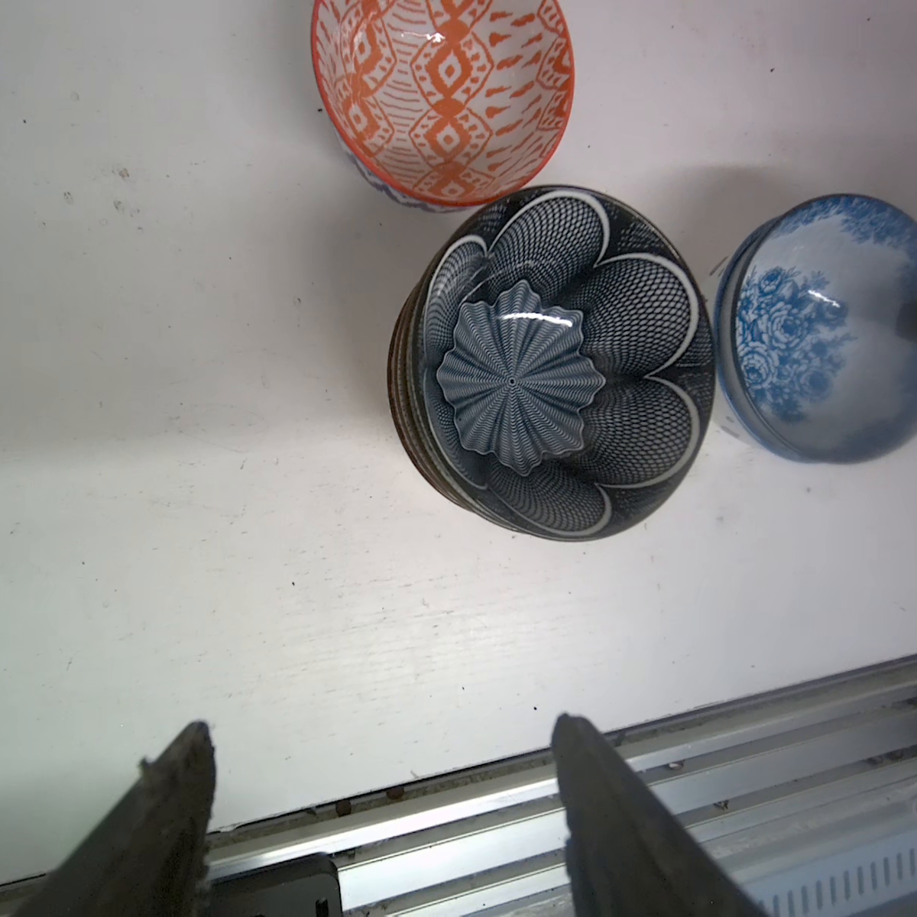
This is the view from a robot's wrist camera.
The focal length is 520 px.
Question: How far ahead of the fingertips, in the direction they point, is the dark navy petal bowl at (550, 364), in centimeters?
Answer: 15.0 cm

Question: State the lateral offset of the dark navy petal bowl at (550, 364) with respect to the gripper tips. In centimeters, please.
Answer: 6.8 cm right

